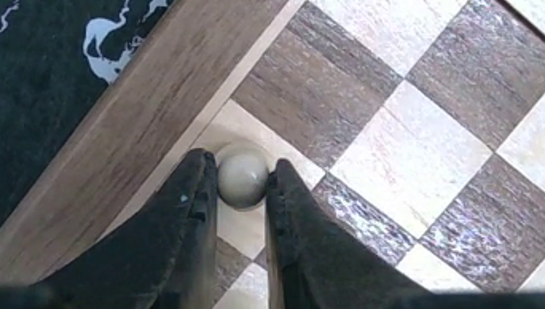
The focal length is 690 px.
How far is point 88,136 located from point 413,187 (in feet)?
0.260

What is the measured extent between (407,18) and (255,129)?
44 mm

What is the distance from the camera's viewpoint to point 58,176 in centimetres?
16.3

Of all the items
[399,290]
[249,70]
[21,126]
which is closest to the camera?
[399,290]

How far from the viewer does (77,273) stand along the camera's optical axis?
3.33 inches

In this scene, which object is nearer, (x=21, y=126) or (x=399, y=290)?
(x=399, y=290)

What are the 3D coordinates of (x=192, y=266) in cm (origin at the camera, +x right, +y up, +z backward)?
(-1.0, -1.4, -8.9)

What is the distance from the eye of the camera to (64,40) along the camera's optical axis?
0.587ft

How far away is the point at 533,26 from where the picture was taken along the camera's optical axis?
0.163 meters

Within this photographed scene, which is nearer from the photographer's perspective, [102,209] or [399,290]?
[399,290]

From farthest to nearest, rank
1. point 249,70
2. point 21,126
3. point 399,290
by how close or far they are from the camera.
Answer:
point 21,126 → point 249,70 → point 399,290

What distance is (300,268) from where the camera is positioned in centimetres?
8.7

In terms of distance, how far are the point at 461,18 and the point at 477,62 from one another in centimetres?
1.2

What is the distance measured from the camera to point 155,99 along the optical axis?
6.28 inches

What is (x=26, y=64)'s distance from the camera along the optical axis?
0.589ft

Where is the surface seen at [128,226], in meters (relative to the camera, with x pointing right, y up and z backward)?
(-0.021, -0.010, -0.101)

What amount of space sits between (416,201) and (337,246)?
8.2 centimetres

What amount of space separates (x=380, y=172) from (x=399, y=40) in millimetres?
32

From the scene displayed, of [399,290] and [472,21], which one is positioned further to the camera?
[472,21]

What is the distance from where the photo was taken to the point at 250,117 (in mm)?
163

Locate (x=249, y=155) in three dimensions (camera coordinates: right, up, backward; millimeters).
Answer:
(-5, 0, -158)

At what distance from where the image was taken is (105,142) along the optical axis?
162 mm

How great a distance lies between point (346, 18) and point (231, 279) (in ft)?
0.230
